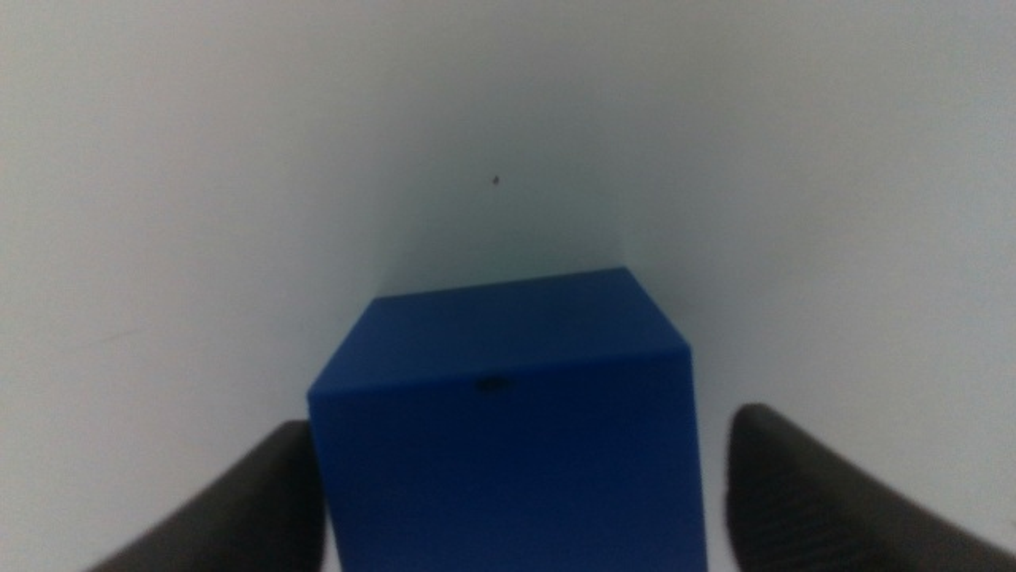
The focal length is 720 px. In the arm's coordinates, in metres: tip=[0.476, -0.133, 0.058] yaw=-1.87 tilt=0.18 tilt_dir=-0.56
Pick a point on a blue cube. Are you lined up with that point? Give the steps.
Blue cube: at (502, 396)
Going straight down, the gripper lands at: (531, 473)
Error right in the image ≈ -0.005 m
Error up in the image ≈ 0.019 m
Image right, in the arm's axes = (cos(yaw), sin(yaw)) = (cos(-1.87), sin(-1.87)) = (-0.295, -0.956)
Image up, in the arm's axes = (-sin(yaw), cos(yaw)) = (0.956, -0.295)
Move = error right * image right + error up * image up = -0.005 * (-0.295, -0.956) + 0.019 * (0.956, -0.295) = (0.020, -0.001) m
Goal = tip + move = (0.476, -0.133) + (0.020, -0.001) = (0.496, -0.134) m
Length of the move = sqrt(0.020^2 + (-0.001)^2) = 0.02002 m
Lined up (within 0.02 m)? 0.02002 >= 0.02, so no
